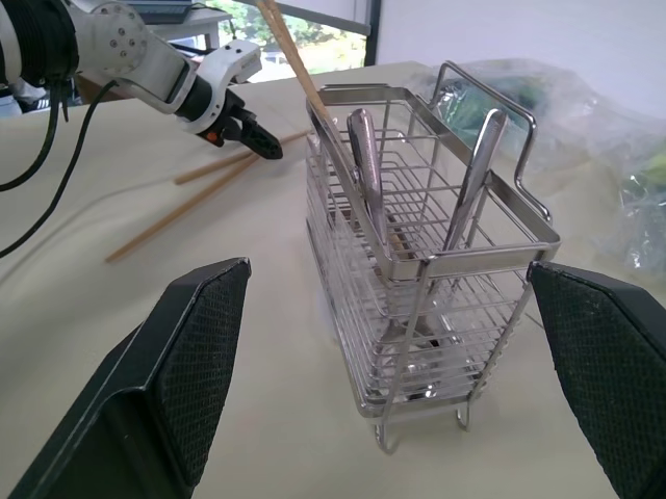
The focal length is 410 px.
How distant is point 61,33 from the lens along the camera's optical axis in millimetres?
288

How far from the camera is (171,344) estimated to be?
62 mm

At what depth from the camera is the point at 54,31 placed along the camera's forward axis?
283mm

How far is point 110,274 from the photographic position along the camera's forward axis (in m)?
0.35

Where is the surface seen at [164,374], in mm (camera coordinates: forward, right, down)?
(59, -24, 18)

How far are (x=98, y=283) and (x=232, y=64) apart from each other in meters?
0.27

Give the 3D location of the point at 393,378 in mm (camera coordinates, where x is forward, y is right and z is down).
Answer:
(227, 37, 72)

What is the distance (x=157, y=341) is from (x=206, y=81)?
1.385ft

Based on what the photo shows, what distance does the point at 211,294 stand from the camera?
0.254ft

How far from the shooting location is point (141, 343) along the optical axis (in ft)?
0.21

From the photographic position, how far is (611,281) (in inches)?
3.05

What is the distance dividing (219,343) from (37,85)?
1.066ft

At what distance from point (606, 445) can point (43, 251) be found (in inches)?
17.00

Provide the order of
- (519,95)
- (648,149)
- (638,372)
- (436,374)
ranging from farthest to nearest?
1. (519,95)
2. (648,149)
3. (436,374)
4. (638,372)

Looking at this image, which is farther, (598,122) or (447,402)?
(598,122)

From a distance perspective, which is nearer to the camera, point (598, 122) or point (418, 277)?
point (418, 277)

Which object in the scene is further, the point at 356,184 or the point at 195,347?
the point at 356,184

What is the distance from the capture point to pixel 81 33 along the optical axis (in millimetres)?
300

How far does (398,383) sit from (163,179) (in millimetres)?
371

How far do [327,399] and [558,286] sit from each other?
209mm

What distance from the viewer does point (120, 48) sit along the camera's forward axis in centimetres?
32.8

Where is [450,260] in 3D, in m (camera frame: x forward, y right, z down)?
(0.168, 0.050, 0.004)

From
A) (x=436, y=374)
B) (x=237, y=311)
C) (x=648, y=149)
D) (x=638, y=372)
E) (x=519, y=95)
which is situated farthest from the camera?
(x=519, y=95)
